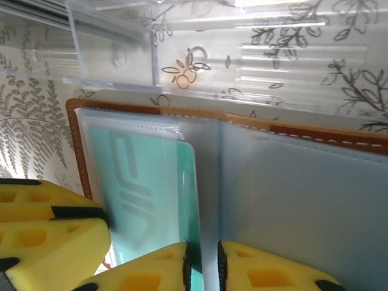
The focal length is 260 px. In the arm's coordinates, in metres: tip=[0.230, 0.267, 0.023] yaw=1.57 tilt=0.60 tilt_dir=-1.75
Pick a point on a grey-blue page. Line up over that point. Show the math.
Grey-blue page: at (317, 215)
Going straight down, the gripper lands at: (207, 249)
Error right in the image ≈ 0.034 m
Error up in the image ≈ 0.023 m
Image right, in the arm's axes = (cos(yaw), sin(yaw)) = (cos(1.57), sin(1.57)) = (0.001, 1.000)
Image up, in the arm's axes = (-sin(yaw), cos(yaw)) = (-1.000, 0.001)
Move = error right × image right + error up × image up = 0.034 × (0.001, 1.000) + 0.023 × (-1.000, 0.001) = (-0.023, 0.034) m
Target = tip + move = (0.230, 0.267) + (-0.023, 0.034) = (0.207, 0.301) m
Length of the move = √((-0.023)² + 0.034²) = 0.041 m
Lined up already (within 0.02 m)? 0.041 ≥ 0.02, so no
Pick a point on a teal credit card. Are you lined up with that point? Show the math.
Teal credit card: at (148, 196)
Going straight down, the gripper lands at: (207, 249)
Error right in the image ≈ -0.027 m
Error up in the image ≈ 0.016 m
Image right, in the arm's axes = (cos(yaw), sin(yaw)) = (cos(1.57), sin(1.57)) = (0.001, 1.000)
Image up, in the arm's axes = (-sin(yaw), cos(yaw)) = (-1.000, 0.001)
Move = error right × image right + error up × image up = -0.027 × (0.001, 1.000) + 0.016 × (-1.000, 0.001) = (-0.016, -0.027) m
Target = tip + move = (0.230, 0.267) + (-0.016, -0.027) = (0.214, 0.240) m
Length of the move = √((-0.016)² + (-0.027)²) = 0.031 m
Lined up (within 0.02 m)? 0.031 ≥ 0.02, so no
